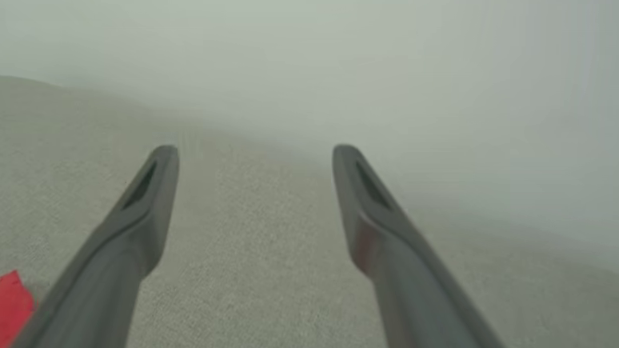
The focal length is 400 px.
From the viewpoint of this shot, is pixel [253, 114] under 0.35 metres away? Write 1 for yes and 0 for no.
0
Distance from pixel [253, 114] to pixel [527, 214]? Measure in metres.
0.442
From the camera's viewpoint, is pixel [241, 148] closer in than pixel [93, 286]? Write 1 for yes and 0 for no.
0
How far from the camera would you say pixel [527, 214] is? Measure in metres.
0.612
